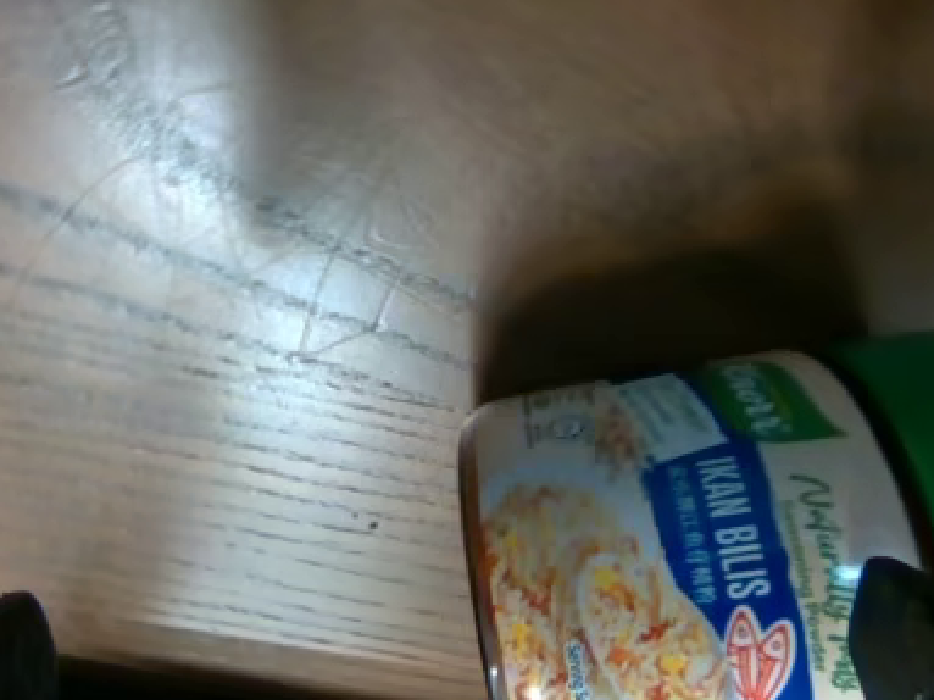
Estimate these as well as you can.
Left or right: which way must the jaws travel to line up with the jar?
Answer:
Right.
wrist view, how much up or down to line the jaws with the jar? A rough figure will do. Spell it out.
Answer:
Up seven millimetres.
How far should I advance the hand so its fingertips are level with the jar? A rough figure will do. Spell it out.
Answer:
Twenty-one millimetres.
